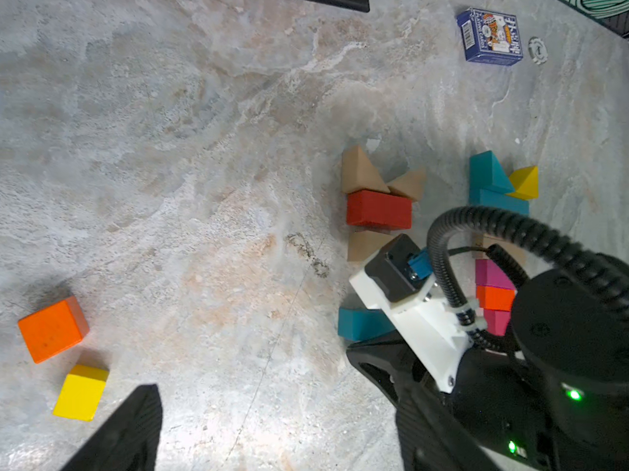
Question: If the camera were centred on the yellow cube at x=81, y=393 and should pan to centre the red block at x=378, y=210, which pan direction would be an error, left or right?
Answer: left

Question: In a pixel editor, which arrow, right or left, would you hold to drag a marker placed on the yellow cube at x=81, y=393 over to the red block at x=378, y=210?
Answer: right

Question: If someone wrongly assumed the yellow wedge at x=525, y=182 and the yellow cube at x=81, y=393 were equally far from the camera, would they overestimate or underestimate how big the yellow cube at x=81, y=393 is compared with the yellow wedge at x=525, y=182?
Answer: overestimate

Question: Starting at the yellow wedge at x=525, y=182 in the picture, which horizontal direction leads away from the orange cube at x=53, y=328, left or right?
Answer: right

Question: If I poke the right side of the teal wedge at x=489, y=174, as seen in the image, does it move closer to the orange cube at x=53, y=328?
Answer: yes

